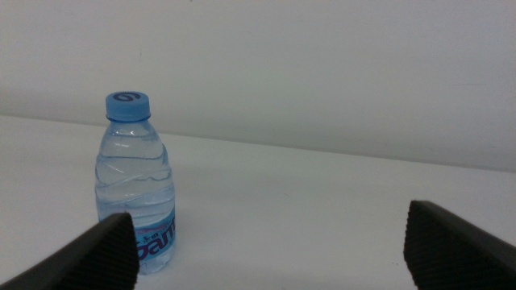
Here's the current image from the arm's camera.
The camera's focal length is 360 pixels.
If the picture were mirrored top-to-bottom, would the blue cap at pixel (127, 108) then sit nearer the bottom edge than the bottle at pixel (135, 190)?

Yes.

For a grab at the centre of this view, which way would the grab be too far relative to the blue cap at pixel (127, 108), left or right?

Right.

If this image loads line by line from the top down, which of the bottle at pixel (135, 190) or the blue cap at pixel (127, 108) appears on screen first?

The blue cap.

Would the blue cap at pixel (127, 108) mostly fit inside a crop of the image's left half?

Yes.

